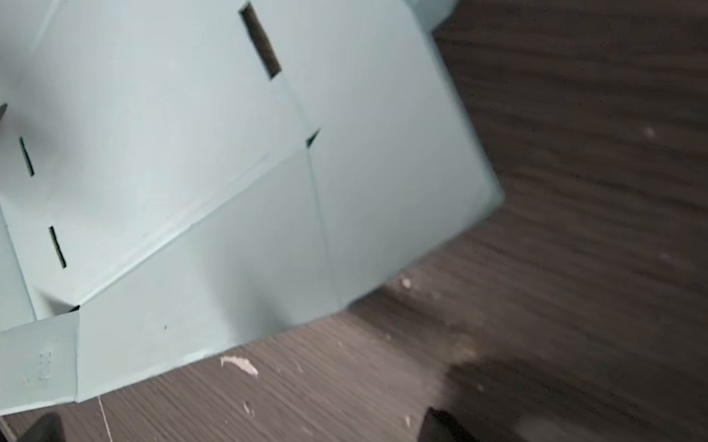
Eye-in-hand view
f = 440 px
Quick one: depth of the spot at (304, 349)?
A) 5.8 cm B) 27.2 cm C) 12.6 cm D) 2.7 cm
C
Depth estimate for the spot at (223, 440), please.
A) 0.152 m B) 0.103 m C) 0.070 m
A
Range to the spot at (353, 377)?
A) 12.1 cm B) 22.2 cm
A
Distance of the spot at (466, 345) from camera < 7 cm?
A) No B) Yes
A
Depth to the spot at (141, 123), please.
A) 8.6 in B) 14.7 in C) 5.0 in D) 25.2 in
C
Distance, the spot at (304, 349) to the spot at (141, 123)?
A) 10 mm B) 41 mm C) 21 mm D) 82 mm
D
